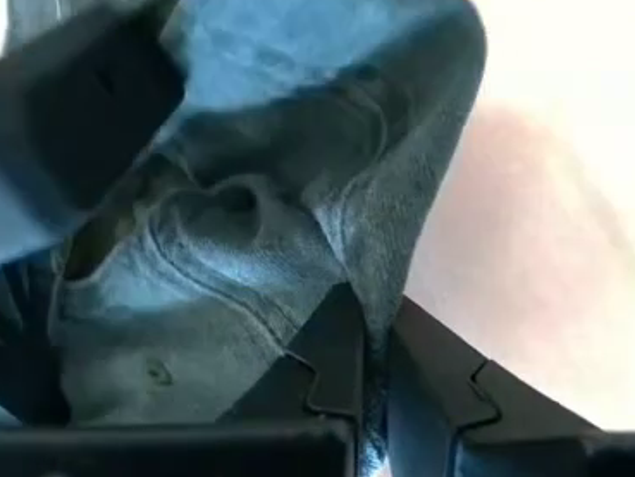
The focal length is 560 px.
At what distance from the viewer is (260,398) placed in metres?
0.064

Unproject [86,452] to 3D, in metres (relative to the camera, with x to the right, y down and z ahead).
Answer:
(-0.014, 0.013, 0.034)

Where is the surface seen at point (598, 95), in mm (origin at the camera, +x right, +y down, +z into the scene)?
(76, -39, 148)

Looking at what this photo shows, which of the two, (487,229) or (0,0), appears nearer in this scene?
(487,229)

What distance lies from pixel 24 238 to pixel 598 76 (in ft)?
0.478

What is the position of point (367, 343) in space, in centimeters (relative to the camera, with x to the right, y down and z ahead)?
(0.7, 1.5, 8.2)

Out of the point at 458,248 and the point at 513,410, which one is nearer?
the point at 513,410

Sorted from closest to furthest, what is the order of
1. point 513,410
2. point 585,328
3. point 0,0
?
point 513,410 < point 585,328 < point 0,0

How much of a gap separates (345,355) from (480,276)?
0.304 ft

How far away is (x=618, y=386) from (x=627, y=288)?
0.99 inches

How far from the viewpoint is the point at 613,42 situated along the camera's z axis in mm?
147

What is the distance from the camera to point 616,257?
0.144 meters

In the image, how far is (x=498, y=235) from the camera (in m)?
0.156

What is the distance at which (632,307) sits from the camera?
142 millimetres

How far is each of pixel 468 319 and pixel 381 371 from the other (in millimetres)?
76

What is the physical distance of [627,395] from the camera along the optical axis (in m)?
0.141

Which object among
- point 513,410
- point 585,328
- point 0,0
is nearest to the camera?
point 513,410

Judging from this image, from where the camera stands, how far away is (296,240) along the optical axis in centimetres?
14.6

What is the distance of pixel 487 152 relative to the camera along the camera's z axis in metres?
0.159

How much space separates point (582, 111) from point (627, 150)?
0.016m

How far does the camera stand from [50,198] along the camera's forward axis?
4.33 inches

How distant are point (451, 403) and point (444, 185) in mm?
108
